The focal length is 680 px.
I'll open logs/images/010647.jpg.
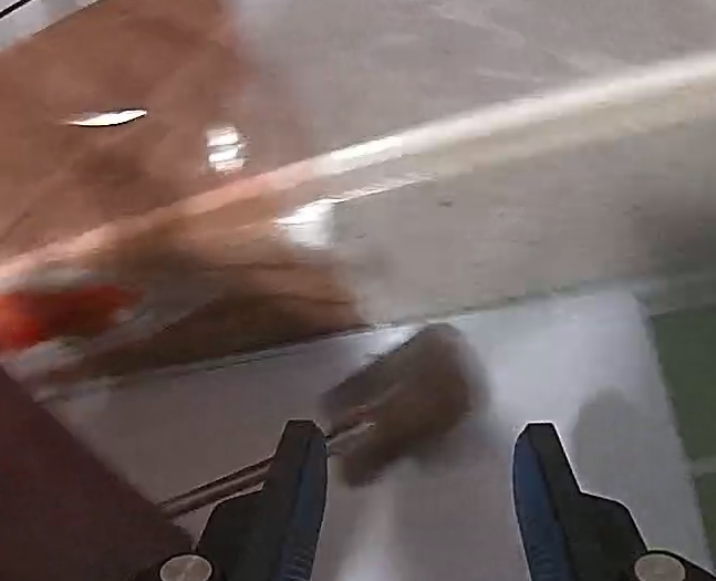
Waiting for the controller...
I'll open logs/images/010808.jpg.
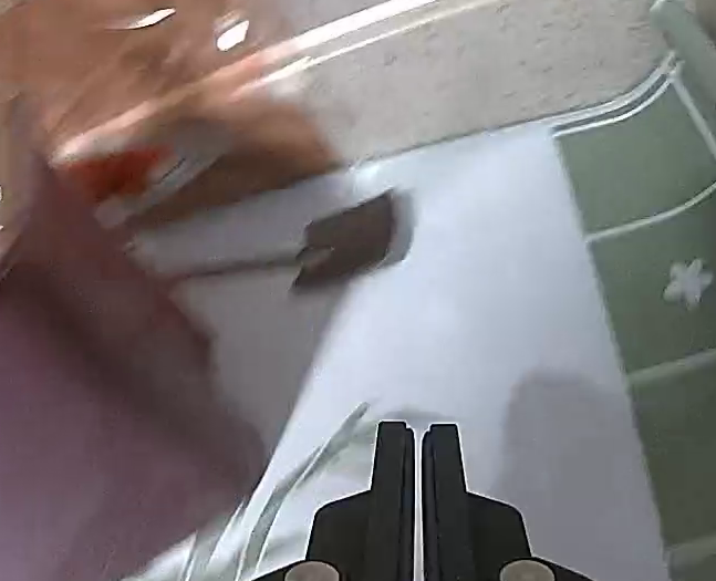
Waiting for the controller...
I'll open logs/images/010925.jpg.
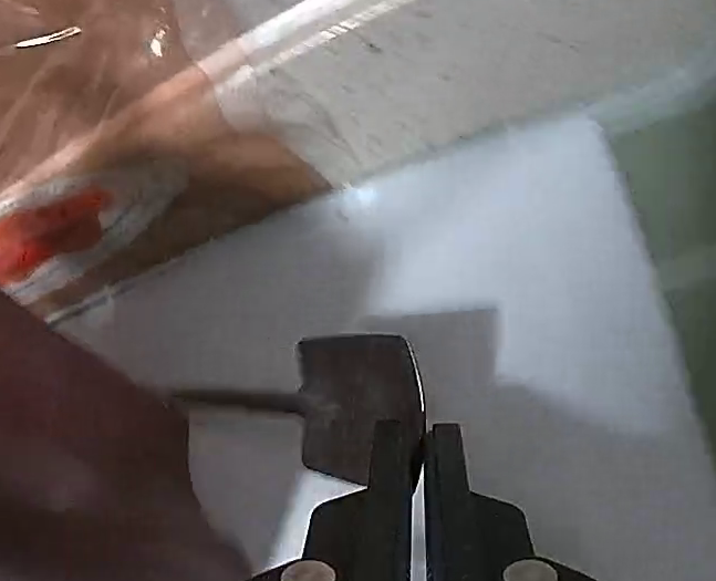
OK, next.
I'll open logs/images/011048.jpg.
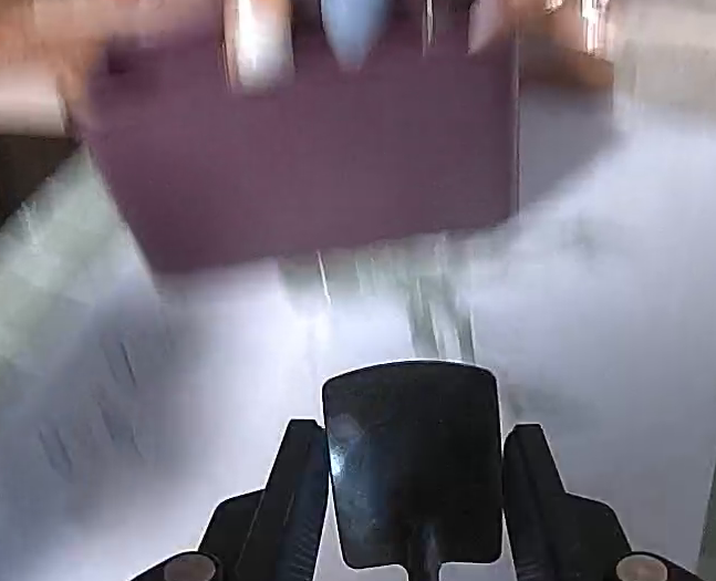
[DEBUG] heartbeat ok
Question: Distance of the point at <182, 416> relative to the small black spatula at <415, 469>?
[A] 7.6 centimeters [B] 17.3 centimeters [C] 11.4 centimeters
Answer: B

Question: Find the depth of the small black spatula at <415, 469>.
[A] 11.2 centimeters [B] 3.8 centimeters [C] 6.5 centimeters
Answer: A

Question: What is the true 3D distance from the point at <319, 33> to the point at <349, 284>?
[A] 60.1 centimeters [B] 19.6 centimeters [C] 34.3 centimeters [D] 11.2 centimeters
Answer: D

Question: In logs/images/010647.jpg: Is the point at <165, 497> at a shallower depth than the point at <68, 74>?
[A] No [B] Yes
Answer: A

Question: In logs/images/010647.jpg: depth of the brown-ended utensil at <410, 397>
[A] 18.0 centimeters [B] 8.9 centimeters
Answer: A

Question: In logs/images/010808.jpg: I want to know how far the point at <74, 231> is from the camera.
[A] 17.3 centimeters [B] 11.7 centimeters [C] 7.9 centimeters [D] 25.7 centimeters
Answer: A

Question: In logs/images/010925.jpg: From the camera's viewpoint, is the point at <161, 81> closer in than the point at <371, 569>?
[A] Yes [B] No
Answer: B

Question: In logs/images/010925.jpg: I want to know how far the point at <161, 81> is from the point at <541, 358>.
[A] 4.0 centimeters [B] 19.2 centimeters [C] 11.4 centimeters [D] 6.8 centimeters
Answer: C

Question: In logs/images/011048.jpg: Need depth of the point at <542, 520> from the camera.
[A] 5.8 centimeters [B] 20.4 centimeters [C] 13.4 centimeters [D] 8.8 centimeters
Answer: D

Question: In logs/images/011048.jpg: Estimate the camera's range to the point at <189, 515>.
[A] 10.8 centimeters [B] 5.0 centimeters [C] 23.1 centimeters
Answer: C

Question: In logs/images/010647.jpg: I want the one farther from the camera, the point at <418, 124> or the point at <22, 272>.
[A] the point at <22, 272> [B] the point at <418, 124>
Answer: A

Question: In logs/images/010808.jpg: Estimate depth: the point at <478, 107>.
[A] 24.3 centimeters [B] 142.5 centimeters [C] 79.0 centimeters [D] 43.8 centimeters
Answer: A

